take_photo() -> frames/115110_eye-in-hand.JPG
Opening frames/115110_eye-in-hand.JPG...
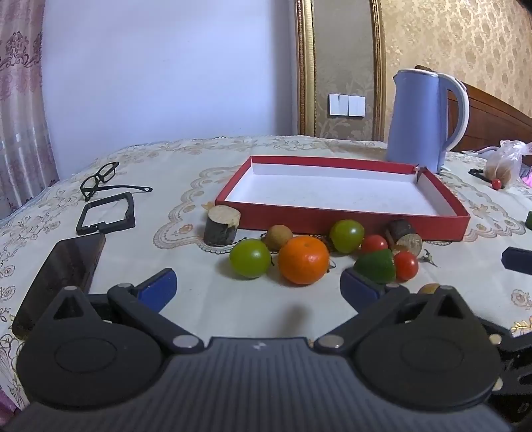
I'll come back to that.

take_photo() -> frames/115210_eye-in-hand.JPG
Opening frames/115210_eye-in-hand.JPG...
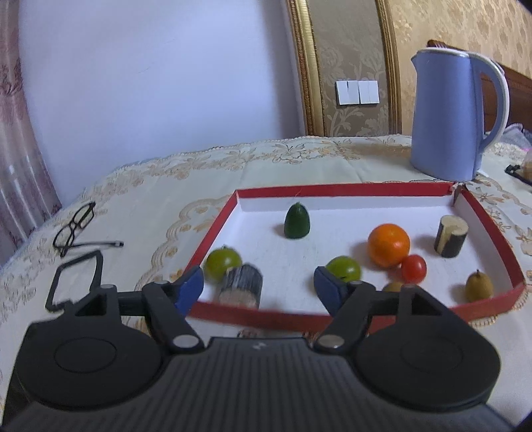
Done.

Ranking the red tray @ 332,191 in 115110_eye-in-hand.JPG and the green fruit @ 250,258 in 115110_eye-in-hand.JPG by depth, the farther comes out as the red tray.
